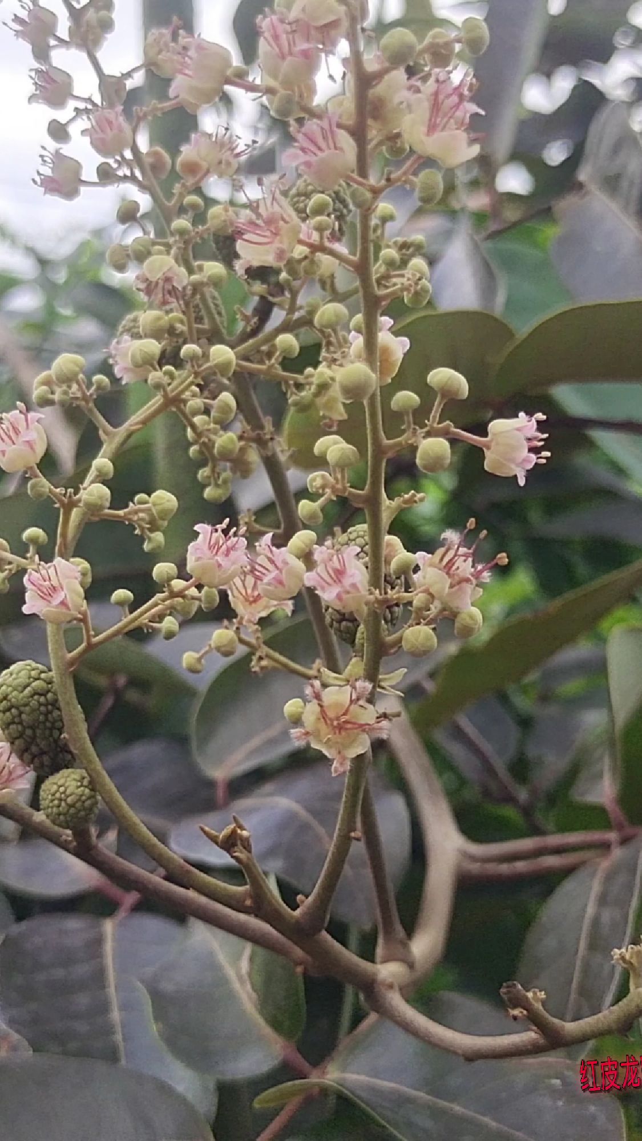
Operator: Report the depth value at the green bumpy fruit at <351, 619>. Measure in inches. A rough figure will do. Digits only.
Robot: 6
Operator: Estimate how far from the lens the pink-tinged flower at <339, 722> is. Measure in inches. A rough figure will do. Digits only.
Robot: 5
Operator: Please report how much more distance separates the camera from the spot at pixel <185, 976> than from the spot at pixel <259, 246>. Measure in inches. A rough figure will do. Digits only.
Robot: 2
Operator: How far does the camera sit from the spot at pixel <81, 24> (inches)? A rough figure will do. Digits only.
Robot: 6
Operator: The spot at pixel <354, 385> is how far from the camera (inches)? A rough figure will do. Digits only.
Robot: 5
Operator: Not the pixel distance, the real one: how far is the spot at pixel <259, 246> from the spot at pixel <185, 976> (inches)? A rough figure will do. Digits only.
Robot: 4
